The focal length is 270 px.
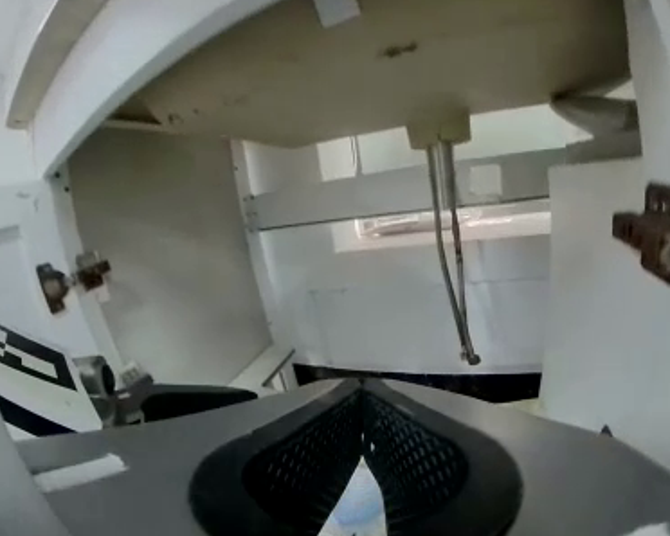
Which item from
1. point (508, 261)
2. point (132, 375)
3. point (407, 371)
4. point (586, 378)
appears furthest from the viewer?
point (407, 371)

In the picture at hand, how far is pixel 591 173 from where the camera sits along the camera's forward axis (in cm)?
14.6

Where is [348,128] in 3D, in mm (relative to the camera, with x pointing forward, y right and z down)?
(323, 15, -180)

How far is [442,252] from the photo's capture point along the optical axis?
464 millimetres

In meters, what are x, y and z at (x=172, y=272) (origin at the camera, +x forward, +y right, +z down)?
(0.443, -0.282, 0.012)

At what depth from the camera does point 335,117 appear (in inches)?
10.72

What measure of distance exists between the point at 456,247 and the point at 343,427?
405 mm

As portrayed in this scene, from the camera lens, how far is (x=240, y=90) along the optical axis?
0.578 feet

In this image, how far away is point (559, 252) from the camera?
24.0 cm

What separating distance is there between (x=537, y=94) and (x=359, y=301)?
0.525 metres

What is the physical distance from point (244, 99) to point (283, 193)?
15.19 inches

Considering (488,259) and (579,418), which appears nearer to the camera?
(579,418)

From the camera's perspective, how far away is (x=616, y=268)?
0.128 meters

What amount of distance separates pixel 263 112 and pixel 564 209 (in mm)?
310

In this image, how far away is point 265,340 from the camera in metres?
0.663

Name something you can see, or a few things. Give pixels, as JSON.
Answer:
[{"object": "bottle", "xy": [353, 504]}]

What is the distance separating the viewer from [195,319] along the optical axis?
0.485 m

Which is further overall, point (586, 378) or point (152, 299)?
point (152, 299)
